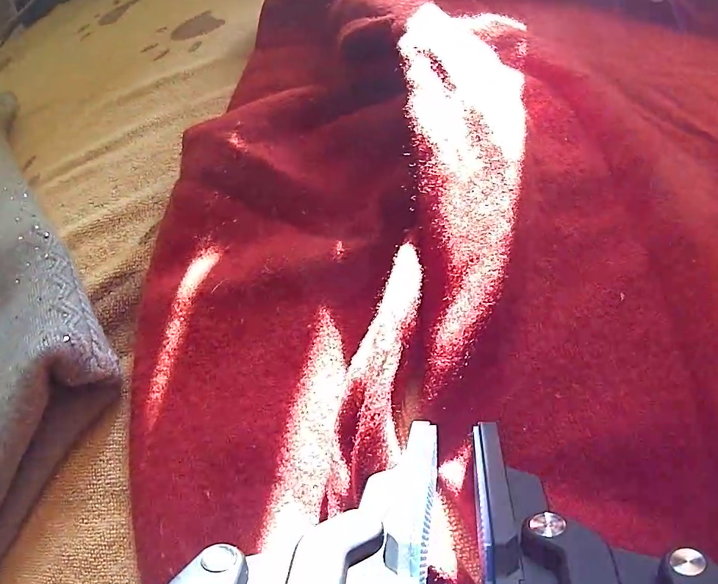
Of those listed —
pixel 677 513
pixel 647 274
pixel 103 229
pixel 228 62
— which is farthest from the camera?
pixel 228 62

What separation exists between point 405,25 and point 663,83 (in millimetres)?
147

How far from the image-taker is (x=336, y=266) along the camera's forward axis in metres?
0.150

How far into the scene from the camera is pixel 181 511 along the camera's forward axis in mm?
119

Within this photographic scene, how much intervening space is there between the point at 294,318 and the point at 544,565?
0.102 metres

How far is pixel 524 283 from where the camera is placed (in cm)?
13.4

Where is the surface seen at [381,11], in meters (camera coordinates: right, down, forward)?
(0.004, -0.123, 0.172)

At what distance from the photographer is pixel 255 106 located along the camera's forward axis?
17.9 cm

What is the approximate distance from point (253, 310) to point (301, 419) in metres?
0.040

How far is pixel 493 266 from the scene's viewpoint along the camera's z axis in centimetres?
12.1

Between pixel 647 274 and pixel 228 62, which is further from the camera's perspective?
pixel 228 62

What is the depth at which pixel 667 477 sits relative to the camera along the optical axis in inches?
4.05

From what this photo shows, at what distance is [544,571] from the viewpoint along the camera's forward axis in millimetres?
65

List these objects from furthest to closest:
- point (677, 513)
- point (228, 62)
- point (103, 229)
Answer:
point (228, 62)
point (103, 229)
point (677, 513)

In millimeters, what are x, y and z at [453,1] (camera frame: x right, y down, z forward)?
(49, -180, 234)

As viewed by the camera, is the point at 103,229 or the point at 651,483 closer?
the point at 651,483

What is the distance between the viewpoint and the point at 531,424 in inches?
4.63

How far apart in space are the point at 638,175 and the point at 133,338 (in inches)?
8.09

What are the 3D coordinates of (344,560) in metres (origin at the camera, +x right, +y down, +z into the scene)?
(-0.005, 0.046, 0.070)

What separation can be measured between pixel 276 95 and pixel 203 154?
4.1cm

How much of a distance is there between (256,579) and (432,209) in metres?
0.100

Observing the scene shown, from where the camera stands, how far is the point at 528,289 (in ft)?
0.440

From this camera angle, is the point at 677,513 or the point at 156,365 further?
the point at 156,365
